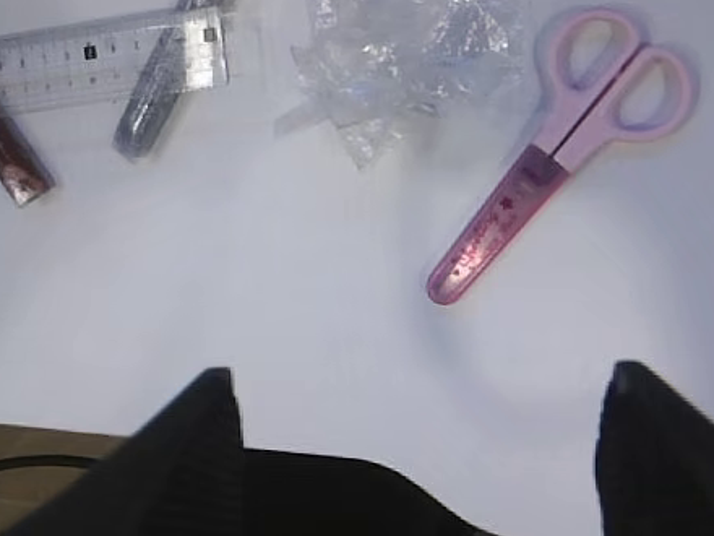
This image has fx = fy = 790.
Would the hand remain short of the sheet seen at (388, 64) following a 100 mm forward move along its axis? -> yes
